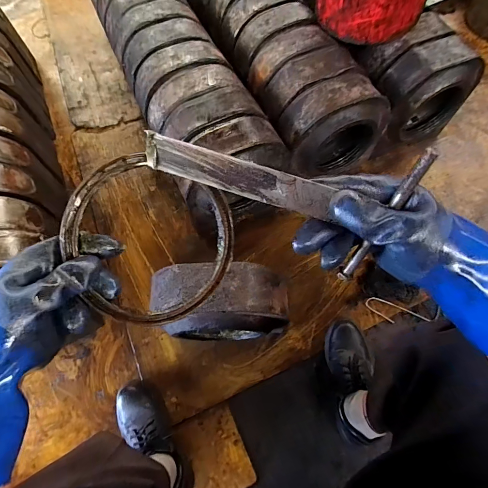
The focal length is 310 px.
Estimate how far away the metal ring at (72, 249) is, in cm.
36.0
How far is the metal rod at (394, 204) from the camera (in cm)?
28.4
